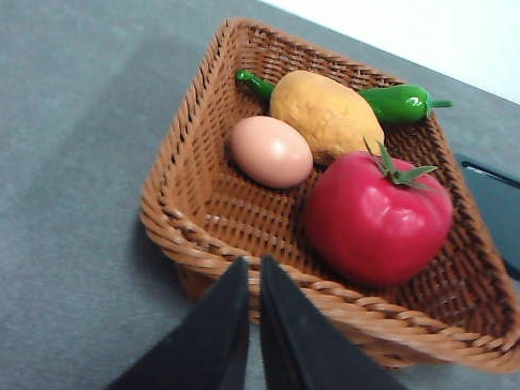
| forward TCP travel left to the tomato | 4.6 inches. |
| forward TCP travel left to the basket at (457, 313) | 4.4 inches. |
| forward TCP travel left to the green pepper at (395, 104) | 11.1 inches. |
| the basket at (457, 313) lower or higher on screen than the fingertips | Lower. |
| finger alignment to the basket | Right: 4.2 inches, down: 4.0 inches. |
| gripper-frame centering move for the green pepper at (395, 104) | Right: 4.5 inches, down: 1.2 inches. |
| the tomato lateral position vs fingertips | Right: 2.5 inches. |
